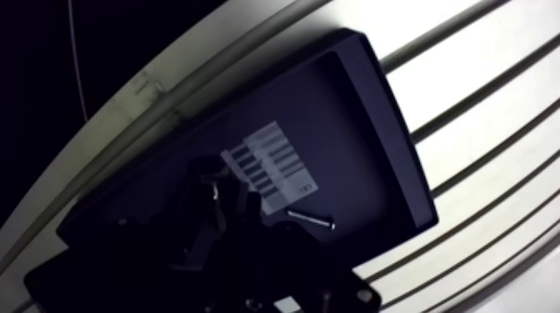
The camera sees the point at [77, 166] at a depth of 17.9 cm.
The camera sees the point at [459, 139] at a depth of 18.6 cm.
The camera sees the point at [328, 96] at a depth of 16.1 cm.
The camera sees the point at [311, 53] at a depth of 13.3 cm.
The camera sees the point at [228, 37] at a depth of 15.0 cm.
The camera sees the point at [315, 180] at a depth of 18.5 cm.
